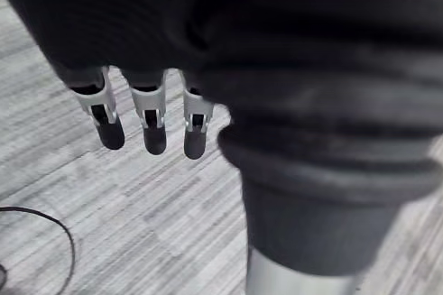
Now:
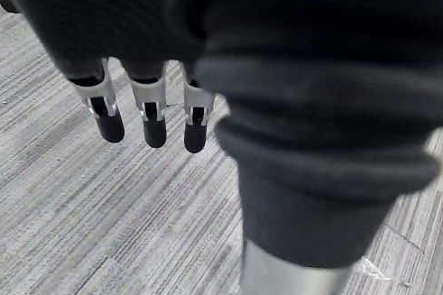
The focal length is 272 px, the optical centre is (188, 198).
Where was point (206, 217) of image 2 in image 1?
hidden
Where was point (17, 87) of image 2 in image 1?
out of view
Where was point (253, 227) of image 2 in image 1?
on the gripper
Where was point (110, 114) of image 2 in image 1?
on the gripper
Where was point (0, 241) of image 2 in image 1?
[3, 95]
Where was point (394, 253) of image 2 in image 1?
hidden
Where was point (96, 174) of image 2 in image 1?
hidden
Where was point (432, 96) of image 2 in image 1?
on the gripper
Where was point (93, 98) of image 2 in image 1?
on the gripper
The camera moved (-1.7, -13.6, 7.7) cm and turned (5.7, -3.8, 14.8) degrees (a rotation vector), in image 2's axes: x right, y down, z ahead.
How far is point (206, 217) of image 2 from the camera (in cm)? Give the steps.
In image 1: hidden, so can't triangulate
Depth ~ 61.2 cm
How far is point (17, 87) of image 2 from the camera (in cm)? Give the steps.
In image 1: out of view, so can't triangulate
Depth ~ 64.1 cm
